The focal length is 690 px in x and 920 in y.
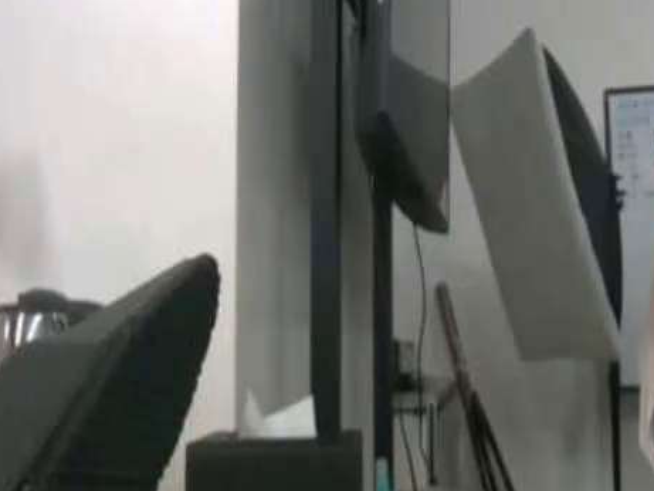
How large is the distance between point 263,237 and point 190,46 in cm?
22.8

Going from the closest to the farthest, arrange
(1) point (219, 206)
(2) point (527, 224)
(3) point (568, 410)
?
(1) point (219, 206) < (2) point (527, 224) < (3) point (568, 410)

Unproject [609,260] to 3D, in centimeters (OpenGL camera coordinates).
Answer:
(77.2, -3.1, -178.6)

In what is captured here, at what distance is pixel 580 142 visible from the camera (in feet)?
5.863

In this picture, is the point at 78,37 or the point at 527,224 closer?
the point at 78,37

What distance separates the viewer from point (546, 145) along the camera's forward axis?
1697mm

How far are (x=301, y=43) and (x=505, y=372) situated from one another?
2.389 meters

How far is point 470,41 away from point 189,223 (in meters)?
2.418

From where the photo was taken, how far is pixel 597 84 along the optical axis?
113.50 inches

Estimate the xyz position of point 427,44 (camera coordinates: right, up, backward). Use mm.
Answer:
(185, 270, -1238)

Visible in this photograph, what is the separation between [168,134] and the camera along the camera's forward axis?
3.334 ft

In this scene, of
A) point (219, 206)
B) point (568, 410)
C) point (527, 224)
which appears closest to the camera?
point (219, 206)

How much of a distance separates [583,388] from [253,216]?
2616 millimetres

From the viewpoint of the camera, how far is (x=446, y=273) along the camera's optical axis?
342.4 cm

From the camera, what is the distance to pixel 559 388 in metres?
3.239

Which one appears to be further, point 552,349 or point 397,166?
point 552,349

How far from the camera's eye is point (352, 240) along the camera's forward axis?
137.7 centimetres

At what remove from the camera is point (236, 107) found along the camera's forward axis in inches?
39.27

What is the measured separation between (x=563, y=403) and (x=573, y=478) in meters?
0.274

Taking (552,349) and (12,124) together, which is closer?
(12,124)

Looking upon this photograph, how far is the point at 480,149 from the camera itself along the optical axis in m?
1.990

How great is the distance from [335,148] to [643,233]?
186.4cm

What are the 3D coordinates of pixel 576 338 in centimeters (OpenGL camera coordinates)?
(70.6, -19.8, -185.7)
